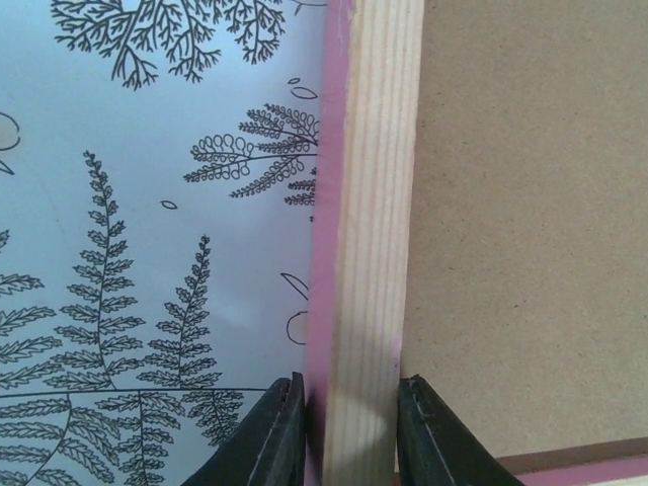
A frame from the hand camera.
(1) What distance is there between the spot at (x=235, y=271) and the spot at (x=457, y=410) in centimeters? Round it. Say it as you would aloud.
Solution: seven centimetres
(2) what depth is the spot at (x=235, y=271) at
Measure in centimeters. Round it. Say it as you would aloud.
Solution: ten centimetres
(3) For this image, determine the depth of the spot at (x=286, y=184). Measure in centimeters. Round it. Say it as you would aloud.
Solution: ten centimetres
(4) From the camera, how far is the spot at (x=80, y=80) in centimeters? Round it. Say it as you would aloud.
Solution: nine centimetres
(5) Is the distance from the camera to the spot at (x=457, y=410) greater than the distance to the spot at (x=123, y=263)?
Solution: yes
